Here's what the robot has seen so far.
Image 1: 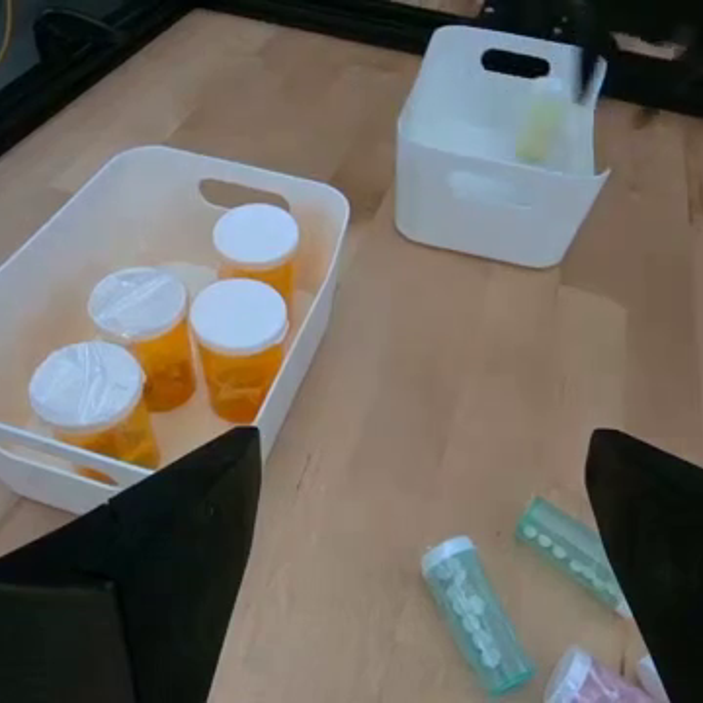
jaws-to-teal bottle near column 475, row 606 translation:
1.5 in to the right; 5.6 in down; 5.0 in forward
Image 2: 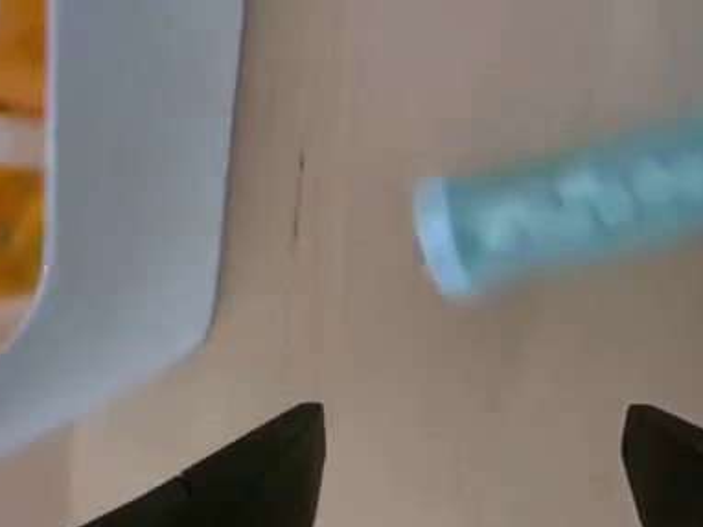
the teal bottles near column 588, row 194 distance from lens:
5.2 in
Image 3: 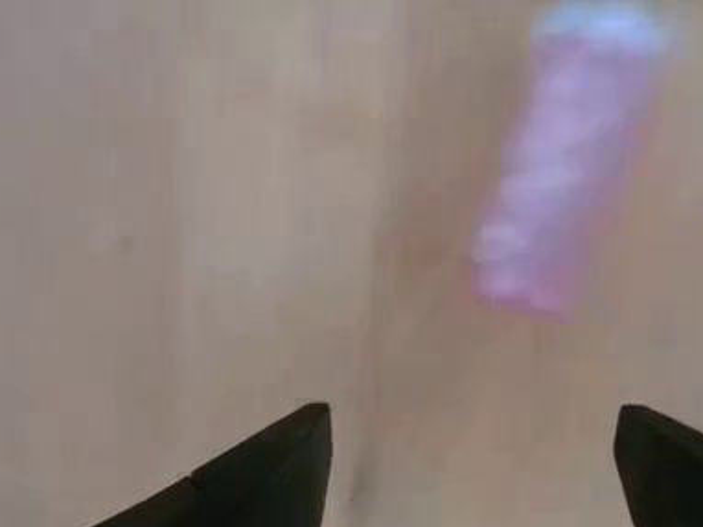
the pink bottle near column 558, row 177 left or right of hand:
right
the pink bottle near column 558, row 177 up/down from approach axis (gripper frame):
1.7 in up
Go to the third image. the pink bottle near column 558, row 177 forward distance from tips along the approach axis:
2.2 in
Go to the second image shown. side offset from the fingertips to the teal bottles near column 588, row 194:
1.1 in to the right
